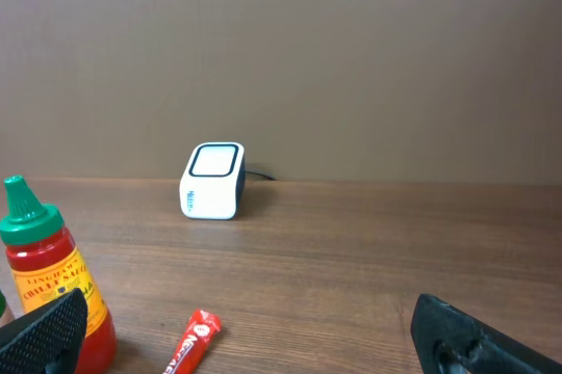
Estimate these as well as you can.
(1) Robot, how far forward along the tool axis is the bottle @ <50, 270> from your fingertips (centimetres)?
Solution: 12.2 cm
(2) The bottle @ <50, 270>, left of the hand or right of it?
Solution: left
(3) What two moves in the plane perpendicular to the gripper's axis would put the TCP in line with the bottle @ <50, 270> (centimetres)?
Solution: 14.5 cm to the left; 8.5 cm down
